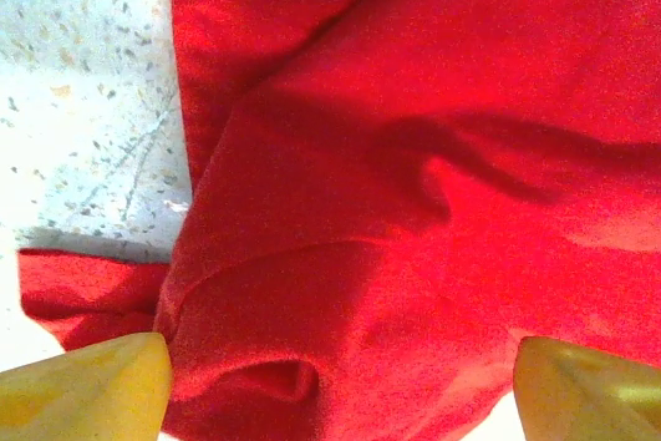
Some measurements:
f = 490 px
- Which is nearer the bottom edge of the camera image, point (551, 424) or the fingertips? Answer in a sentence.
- Point (551, 424) is closer to the bottom edge than the fingertips.
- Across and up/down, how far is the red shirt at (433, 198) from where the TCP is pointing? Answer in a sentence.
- Before approaching the red shirt at (433, 198), the arm must first move 2.7 cm right and 0.3 cm up.
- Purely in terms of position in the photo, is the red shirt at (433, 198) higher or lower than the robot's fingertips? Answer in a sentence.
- In the photo, the red shirt at (433, 198) appears higher than the robot's fingertips.
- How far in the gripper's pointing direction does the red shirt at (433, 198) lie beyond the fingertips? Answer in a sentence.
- Along the gripper's pointing direction, the red shirt at (433, 198) lies ahead of the fingertips by 6.0 cm.
